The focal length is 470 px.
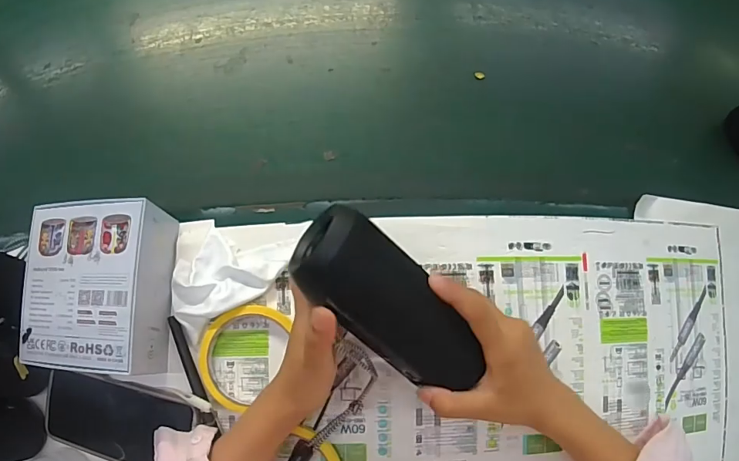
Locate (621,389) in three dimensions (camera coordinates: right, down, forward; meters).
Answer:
(0.241, 0.135, 0.381)

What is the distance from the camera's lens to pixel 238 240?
410 mm

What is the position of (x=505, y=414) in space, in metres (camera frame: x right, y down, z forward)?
(0.099, 0.126, 0.307)

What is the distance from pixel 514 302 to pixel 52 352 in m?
0.399

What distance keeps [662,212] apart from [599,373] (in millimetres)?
179

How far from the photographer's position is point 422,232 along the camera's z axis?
0.423 m

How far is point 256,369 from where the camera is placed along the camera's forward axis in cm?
38.4

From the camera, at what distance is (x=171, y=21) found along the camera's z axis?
1.656 ft

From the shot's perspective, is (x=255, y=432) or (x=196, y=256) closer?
(x=255, y=432)

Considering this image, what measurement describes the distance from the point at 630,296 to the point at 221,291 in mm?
379

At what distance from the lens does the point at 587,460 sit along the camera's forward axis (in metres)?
0.315

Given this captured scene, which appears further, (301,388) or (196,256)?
(196,256)

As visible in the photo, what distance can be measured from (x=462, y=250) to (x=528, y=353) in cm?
12.4

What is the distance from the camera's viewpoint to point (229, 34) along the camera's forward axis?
0.496 meters

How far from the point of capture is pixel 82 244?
0.339 m

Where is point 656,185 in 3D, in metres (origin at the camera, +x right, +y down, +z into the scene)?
(0.308, -0.063, 0.441)

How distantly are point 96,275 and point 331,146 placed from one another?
24.4cm

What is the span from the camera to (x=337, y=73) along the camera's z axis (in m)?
0.480

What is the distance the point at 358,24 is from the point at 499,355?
0.381 metres

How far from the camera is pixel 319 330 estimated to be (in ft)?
0.927
